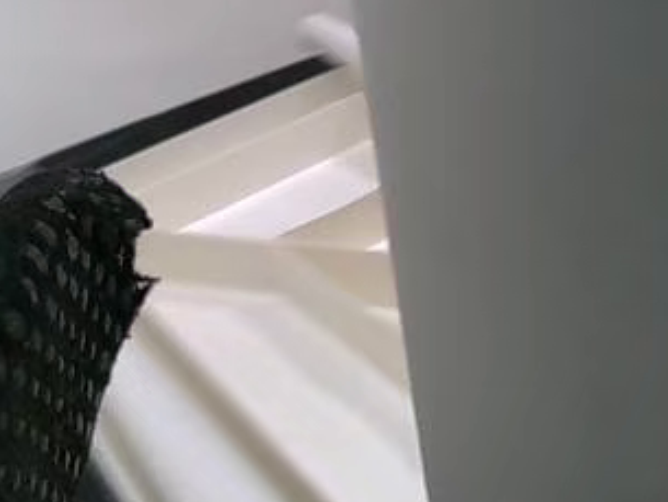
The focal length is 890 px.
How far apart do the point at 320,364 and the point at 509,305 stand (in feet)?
1.005

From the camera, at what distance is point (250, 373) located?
1.181ft

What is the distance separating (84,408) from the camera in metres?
0.081

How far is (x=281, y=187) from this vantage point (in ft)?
1.631

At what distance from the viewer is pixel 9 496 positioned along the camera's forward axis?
0.223ft

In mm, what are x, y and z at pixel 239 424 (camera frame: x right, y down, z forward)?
(-35, 63, 333)

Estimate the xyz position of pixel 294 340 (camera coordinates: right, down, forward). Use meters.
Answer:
(-0.016, 0.037, 0.376)

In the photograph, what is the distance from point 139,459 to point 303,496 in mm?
63

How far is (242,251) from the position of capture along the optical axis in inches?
16.69

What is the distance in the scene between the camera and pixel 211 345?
37.8cm

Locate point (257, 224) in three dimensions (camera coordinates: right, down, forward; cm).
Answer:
(-4.0, -1.4, 46.4)

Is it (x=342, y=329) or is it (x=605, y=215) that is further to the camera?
(x=342, y=329)

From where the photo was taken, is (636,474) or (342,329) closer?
(636,474)

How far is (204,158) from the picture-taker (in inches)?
20.34

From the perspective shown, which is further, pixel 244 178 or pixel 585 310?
pixel 244 178

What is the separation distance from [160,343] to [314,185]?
149 mm

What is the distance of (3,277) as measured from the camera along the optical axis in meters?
0.073

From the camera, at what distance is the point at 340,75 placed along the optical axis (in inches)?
21.98

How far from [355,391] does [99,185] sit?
26.0 centimetres

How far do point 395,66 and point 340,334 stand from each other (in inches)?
12.38

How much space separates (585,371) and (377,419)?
280mm
